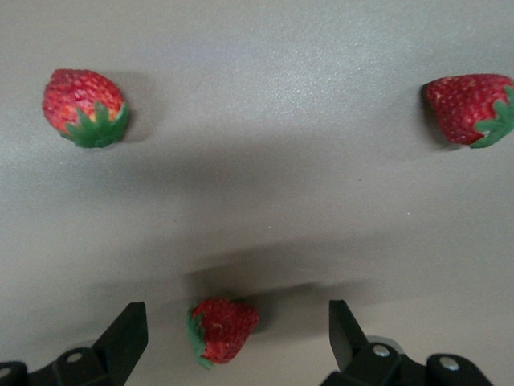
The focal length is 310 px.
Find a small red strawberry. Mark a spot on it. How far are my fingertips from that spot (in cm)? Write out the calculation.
Where the fingertips would meet: pixel (238, 307), depth ~ 16.4 cm
Small red strawberry: pixel (471, 104), depth ~ 12.4 cm
Forward = object depth - fingertip depth = 12.4 - 16.4 = -4.0 cm
Right of the fingertips ~ 9.7 cm
Down from the fingertips ~ -9.6 cm
Total distance = sqrt(forward**2 + right**2 + down**2) = sqrt((-4.0)**2 + 9.7**2 + (-9.6)**2) = 14.2 cm
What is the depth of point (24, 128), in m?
0.149
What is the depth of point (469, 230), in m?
0.159
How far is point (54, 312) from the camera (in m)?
0.171
